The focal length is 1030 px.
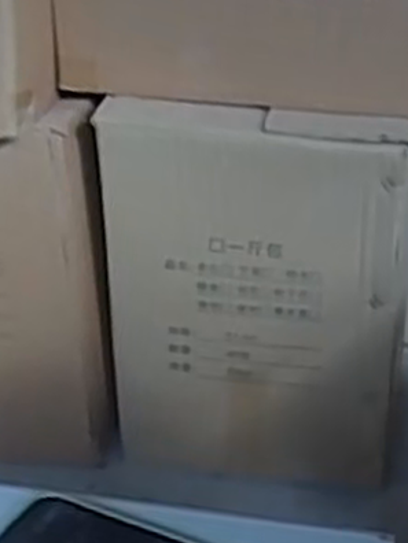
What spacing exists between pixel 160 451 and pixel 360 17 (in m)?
0.53

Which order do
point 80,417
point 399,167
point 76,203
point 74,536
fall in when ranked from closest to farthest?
point 74,536 → point 399,167 → point 76,203 → point 80,417

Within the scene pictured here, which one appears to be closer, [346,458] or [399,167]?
[399,167]

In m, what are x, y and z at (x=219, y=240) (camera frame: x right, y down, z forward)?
(0.016, -0.031, 1.045)

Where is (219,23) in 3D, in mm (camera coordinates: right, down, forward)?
(14, -239, 986)

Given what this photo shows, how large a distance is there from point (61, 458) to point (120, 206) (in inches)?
13.04

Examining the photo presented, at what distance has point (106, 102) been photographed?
1026mm

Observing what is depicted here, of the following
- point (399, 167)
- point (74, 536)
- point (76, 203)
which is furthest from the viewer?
point (76, 203)

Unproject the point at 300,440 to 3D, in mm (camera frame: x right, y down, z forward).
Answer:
(106, 185, 1139)

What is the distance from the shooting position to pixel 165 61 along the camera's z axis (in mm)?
1014

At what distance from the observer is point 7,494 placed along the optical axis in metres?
0.56

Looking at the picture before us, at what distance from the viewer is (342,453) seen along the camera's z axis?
3.730 feet

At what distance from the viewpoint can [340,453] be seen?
113.7cm

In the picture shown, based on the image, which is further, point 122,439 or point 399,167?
point 122,439

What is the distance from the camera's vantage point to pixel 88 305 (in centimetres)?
110.9

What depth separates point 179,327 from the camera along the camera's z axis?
1.10 metres

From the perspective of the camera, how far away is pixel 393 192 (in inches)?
38.15

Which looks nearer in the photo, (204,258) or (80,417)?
(204,258)

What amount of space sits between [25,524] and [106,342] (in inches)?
24.20

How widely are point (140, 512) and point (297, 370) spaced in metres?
0.58

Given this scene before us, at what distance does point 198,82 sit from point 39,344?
0.34m

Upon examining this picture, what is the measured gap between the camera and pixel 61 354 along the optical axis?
1.15 m

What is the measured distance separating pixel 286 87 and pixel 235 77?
0.169 feet
